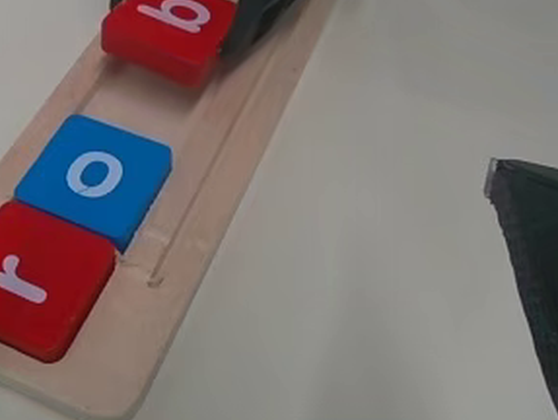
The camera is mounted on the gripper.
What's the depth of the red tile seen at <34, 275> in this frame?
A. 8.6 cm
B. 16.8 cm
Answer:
B
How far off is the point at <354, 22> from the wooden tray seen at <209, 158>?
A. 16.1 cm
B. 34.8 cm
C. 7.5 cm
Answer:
C
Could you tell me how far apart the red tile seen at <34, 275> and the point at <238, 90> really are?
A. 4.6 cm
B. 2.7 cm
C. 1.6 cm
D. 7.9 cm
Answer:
D
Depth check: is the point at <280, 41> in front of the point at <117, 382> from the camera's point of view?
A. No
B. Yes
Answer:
A
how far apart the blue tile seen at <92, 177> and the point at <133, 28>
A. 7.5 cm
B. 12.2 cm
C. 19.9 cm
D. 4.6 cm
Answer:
D
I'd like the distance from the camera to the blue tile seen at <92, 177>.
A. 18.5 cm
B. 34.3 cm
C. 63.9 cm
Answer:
A
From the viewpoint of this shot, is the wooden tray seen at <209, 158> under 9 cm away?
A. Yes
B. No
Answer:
B
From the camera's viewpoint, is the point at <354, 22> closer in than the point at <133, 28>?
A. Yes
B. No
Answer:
B
